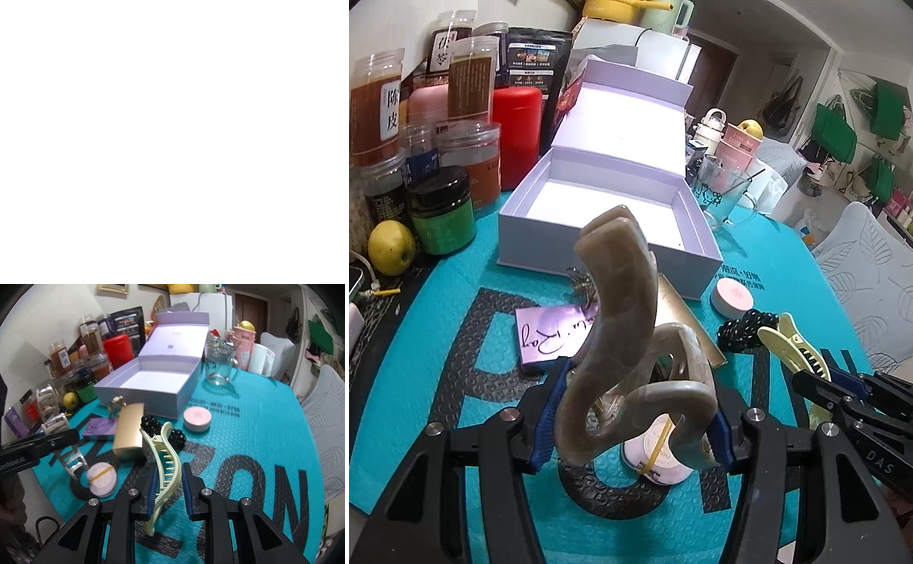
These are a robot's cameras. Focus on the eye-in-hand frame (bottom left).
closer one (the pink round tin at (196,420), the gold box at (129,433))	the gold box
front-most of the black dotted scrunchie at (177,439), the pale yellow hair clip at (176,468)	the pale yellow hair clip
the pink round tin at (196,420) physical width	4.8 cm
